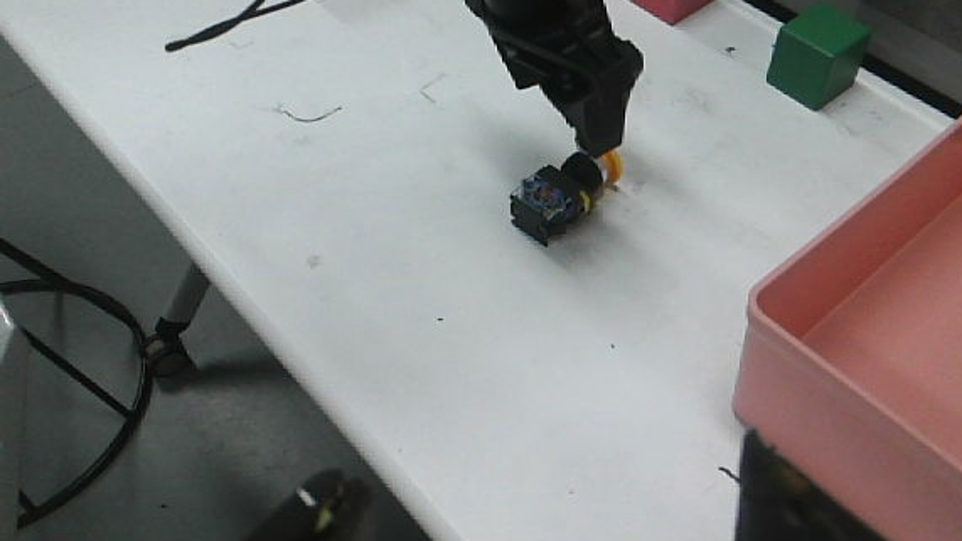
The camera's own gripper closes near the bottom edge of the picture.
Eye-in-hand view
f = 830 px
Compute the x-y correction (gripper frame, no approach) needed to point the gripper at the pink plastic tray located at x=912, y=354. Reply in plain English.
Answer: You'd move 21.5 cm right and 13.1 cm down.
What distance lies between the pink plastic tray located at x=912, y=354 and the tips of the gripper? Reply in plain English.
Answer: Around 42.9 cm, I'd say.
